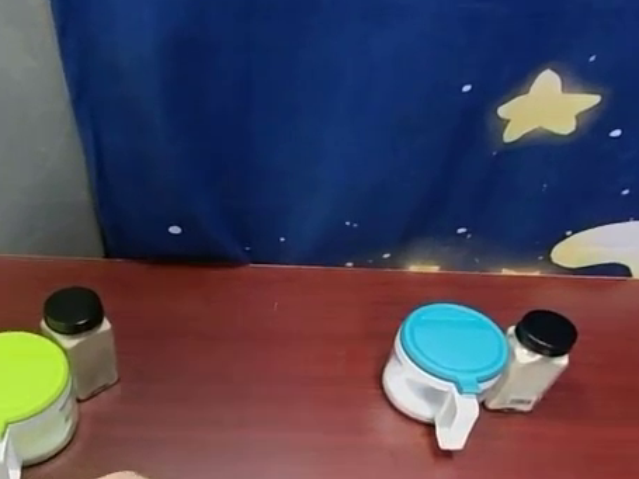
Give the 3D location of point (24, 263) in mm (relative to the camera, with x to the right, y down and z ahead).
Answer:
(-293, 26, 634)

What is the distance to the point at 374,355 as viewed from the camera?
0.599 meters

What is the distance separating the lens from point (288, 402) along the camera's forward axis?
549 millimetres

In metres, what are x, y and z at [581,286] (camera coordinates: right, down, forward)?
(0.271, 0.057, 0.722)

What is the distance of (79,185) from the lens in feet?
1.866

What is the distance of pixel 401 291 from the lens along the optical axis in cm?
67.3

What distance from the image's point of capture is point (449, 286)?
0.689 meters

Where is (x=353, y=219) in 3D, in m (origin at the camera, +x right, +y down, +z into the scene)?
(0.031, -0.020, 0.639)

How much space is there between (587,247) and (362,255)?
23.0 centimetres

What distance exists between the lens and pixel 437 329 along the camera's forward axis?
1.744 ft

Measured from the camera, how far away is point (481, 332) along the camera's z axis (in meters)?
0.535

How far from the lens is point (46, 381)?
43.4 cm

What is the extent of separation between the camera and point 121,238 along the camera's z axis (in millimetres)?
622
